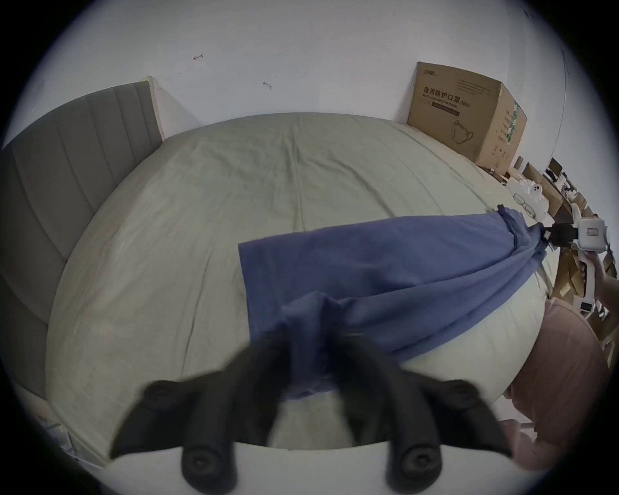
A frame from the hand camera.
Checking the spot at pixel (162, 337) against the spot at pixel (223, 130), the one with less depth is the spot at pixel (162, 337).
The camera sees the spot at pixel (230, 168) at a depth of 12.4 inches.
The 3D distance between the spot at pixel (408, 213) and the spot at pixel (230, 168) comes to 12.8 inches.
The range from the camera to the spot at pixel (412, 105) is 33.4 inches.
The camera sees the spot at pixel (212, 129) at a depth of 23.7 inches.
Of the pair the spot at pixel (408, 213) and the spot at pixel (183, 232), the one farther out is the spot at pixel (408, 213).
